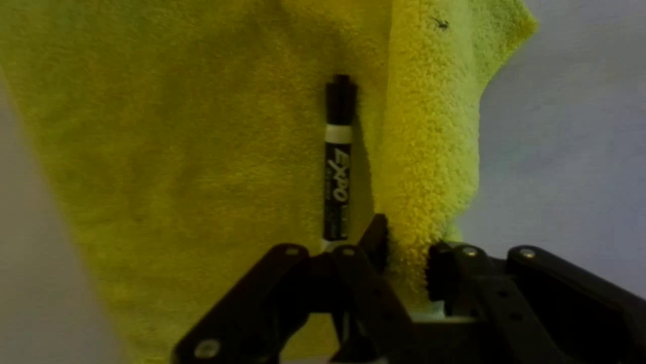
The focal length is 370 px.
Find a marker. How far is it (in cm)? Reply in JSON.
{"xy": [341, 89], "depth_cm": 20.2}
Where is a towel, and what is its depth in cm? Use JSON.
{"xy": [167, 90], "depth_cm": 23.4}
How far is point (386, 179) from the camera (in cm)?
15.5
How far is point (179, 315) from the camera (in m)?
0.29
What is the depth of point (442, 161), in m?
0.14
